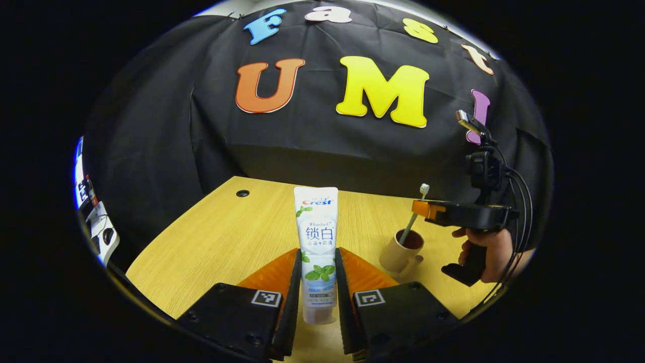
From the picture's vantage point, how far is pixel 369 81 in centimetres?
42.4

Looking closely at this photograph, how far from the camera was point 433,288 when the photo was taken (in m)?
0.242

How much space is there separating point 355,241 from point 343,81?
22.55 inches

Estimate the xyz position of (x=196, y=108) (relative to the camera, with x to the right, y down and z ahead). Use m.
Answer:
(-0.555, -0.390, 0.471)

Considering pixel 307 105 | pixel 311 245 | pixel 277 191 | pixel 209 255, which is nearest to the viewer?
pixel 311 245

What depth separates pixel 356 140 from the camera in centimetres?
53.8

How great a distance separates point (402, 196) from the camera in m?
0.638

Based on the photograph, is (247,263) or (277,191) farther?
(277,191)

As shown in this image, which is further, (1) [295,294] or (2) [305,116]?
(2) [305,116]

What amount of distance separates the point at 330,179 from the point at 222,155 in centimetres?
49.7

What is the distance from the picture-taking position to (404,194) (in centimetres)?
63.3

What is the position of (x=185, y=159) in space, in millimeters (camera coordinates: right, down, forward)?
(-603, -133, 516)

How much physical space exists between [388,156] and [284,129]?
394 millimetres

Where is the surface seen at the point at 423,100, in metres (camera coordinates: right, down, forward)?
(0.370, -0.354, 0.418)

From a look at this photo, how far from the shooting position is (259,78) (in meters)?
0.455

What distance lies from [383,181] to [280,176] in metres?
0.417

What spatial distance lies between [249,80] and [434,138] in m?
0.766

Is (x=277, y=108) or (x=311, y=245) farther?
(x=277, y=108)

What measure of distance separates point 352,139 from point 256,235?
0.460 metres

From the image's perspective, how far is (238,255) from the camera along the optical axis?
302 millimetres

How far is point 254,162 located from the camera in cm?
61.7

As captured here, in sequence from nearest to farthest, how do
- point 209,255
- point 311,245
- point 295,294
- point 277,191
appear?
point 295,294, point 311,245, point 209,255, point 277,191

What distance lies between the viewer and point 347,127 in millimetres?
520
